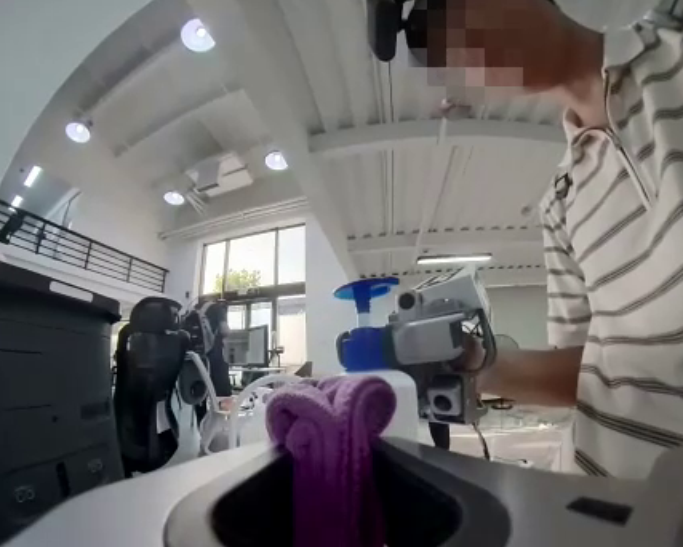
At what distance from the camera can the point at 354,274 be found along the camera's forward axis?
438.4 centimetres

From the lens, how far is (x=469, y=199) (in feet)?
9.323

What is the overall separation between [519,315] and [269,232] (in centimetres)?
610.9

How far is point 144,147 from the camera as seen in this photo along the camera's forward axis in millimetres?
4199

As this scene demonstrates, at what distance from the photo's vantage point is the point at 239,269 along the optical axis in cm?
598.7

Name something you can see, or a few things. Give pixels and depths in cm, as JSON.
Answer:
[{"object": "purple cloth", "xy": [328, 466], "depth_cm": 6.8}]

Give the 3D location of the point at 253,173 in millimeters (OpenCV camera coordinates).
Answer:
(-2144, -2560, 5787)

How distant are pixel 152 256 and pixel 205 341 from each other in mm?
5314

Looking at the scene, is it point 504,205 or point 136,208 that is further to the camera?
point 136,208

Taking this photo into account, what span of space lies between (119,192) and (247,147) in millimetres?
3118

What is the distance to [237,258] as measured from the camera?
6080 mm

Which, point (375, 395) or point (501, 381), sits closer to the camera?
point (375, 395)

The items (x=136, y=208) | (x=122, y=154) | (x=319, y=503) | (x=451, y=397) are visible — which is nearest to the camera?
(x=319, y=503)

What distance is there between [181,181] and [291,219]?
9.787 ft

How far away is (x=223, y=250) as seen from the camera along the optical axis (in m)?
6.202

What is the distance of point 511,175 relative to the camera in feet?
7.837

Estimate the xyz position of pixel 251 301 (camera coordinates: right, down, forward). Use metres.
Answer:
(-2.217, 0.653, 5.728)

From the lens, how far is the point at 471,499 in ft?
0.127
